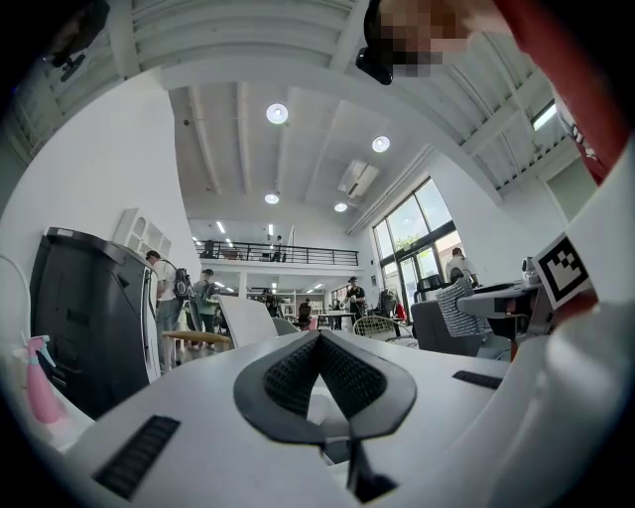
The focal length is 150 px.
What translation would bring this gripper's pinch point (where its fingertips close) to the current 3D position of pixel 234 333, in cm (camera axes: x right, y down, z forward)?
(-31.4, 22.7, 36.1)

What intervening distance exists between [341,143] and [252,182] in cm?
339.4

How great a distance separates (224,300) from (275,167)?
527.6 centimetres

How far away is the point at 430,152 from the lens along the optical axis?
3.026 metres

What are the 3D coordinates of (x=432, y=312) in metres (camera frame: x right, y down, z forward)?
(0.601, 0.290, 0.651)

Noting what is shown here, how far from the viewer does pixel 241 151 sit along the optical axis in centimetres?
368.4

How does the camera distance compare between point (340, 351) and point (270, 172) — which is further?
point (270, 172)

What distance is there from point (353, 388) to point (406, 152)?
5.545m

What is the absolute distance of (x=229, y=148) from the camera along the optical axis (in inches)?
142.97

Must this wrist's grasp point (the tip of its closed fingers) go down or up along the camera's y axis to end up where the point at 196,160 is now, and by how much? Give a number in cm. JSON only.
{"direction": "up", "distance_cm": 326.5}

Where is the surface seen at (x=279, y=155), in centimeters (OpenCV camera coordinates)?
(-120.7, -317.4, 402.8)

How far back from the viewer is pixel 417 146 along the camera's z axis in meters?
3.232

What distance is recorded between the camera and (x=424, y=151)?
303.6 cm

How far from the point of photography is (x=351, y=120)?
314.4 cm

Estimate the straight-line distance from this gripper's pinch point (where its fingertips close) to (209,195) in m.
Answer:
6.935

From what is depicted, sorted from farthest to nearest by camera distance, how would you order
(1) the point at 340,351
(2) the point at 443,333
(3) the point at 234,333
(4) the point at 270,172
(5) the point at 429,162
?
(4) the point at 270,172 > (5) the point at 429,162 > (2) the point at 443,333 > (3) the point at 234,333 > (1) the point at 340,351

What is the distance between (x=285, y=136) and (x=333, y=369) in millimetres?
4963

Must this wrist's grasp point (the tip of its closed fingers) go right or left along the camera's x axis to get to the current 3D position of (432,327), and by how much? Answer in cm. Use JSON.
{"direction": "right", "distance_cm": 61.4}

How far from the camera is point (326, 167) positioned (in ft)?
14.857

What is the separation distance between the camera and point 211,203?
4.973 metres

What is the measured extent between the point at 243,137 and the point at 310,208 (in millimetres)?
3671

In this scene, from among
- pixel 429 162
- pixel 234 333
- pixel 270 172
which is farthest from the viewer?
pixel 270 172

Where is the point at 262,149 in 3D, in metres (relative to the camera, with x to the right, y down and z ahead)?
(-1.746, -3.391, 3.920)

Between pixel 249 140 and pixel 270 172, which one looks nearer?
pixel 249 140

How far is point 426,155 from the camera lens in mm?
3115

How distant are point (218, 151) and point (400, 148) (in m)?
5.712

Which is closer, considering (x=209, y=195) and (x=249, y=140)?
(x=249, y=140)
